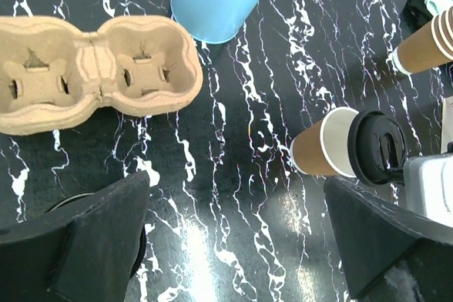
lateral correction for the black lid at (377, 148) ... right 14.5 centimetres
range to the brown cup carrier at (136, 66) from gripper tips ... 26.1 centimetres
remaining end effector advance to the black lid at (377, 148) ... 12.1 centimetres
